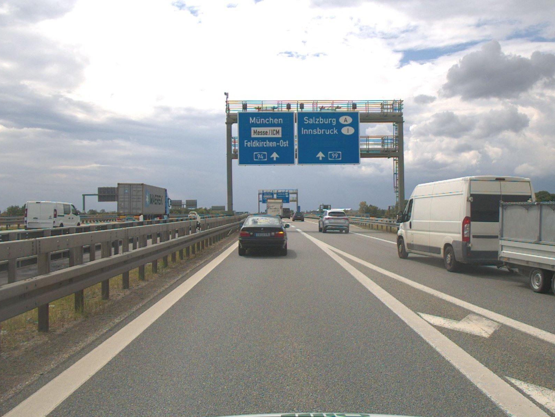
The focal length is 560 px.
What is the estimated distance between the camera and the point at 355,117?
46.9 metres

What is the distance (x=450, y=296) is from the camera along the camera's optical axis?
33.2ft

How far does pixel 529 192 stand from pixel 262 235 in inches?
314

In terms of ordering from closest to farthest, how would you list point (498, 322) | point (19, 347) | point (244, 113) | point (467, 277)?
point (19, 347), point (498, 322), point (467, 277), point (244, 113)

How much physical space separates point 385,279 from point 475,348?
6.33 m

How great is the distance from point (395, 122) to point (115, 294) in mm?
40490

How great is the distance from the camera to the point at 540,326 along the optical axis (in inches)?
298

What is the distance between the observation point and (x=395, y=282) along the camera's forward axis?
12.1 metres

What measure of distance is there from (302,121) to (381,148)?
7.07 m

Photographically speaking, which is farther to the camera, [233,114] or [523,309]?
[233,114]

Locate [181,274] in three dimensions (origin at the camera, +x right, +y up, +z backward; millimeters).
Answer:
(-2367, -1538, -13935)

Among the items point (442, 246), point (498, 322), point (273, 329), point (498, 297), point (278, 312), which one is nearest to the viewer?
point (273, 329)

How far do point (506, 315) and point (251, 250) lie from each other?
35.1 ft

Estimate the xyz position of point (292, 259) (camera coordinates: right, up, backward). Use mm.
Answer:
(480, -1520, -17607)

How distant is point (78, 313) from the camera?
833cm

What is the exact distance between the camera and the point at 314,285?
11490 millimetres

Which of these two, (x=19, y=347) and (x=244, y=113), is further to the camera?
(x=244, y=113)

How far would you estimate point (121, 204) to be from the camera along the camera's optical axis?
53355 millimetres

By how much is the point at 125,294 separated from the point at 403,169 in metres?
39.4

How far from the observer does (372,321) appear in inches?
308

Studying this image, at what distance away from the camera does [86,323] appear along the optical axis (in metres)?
8.02

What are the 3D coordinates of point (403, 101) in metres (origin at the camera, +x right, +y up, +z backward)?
(10.76, 8.74, -47.60)

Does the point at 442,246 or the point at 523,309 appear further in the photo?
the point at 442,246
